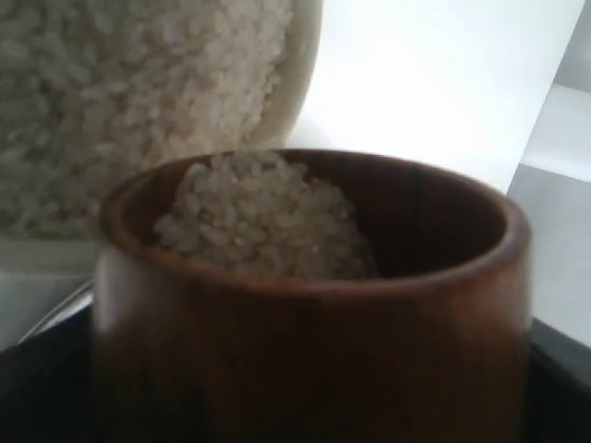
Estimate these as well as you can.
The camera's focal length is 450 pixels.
<question>how far between the wooden cup at (314,341) and the point at (292,142)
[a] 360 millimetres [b] 172 millimetres</question>
<answer>b</answer>
<question>Does the camera see the point at (503,172) at a greater distance than the wooden cup at (314,341)?
[a] No [b] Yes</question>
<answer>b</answer>
<question>Check if the point at (487,125) is closer to camera than the point at (63,224).
[a] No [b] Yes</question>
<answer>a</answer>
<question>distance camera the point at (471,379)
[a] 64 millimetres [b] 14 millimetres [c] 30 millimetres [d] 137 millimetres</question>
<answer>a</answer>
<question>The point at (503,172) and the point at (456,295): distance?
[a] 415 millimetres [b] 641 millimetres</question>
<answer>a</answer>
<question>So how far is the point at (487,125) from the point at (471,379)?
[a] 150 millimetres [b] 350 millimetres [c] 229 millimetres [d] 98 millimetres</question>
<answer>b</answer>
